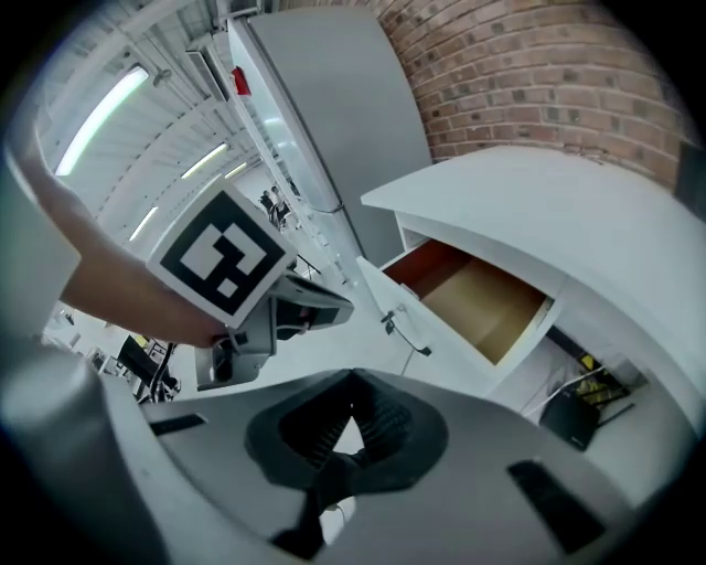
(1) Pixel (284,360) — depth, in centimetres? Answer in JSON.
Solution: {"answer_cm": 104.1}
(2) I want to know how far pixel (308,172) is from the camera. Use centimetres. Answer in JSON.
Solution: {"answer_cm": 50.0}
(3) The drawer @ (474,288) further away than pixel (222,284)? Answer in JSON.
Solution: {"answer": true}
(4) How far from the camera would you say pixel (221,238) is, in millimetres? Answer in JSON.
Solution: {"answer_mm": 69}
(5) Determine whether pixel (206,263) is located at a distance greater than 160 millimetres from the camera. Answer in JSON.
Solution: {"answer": false}
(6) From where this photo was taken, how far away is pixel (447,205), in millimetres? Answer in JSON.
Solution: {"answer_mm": 165}
